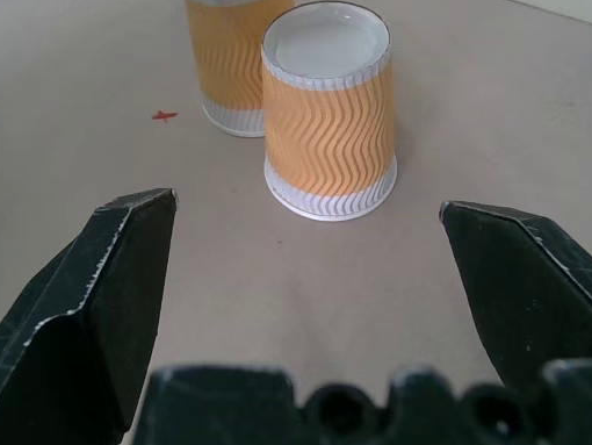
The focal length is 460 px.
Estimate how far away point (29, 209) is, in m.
0.258
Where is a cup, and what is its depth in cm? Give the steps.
Location: (330, 166)
Opposite edges: (327, 2), (331, 220)
Span in pixels = sqrt((331 - 327)^2 + (220 - 2)^2) = 218 px
Real span ≈ 10.5 cm
Depth = focal length * real span / span in pixels = 460 * 10.5 / 218 = 22.2 cm
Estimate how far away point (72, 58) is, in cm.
34.4
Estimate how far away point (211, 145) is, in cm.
27.6
